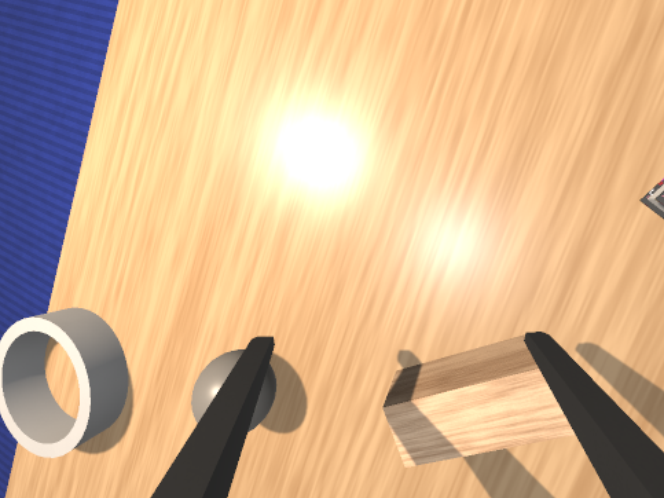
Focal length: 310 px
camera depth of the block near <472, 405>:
0.13 metres
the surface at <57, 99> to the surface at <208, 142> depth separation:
1.05 metres
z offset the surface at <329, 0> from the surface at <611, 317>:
0.03 metres
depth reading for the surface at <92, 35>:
1.16 metres
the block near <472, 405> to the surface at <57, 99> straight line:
1.67 metres
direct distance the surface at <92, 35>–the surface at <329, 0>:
1.44 metres
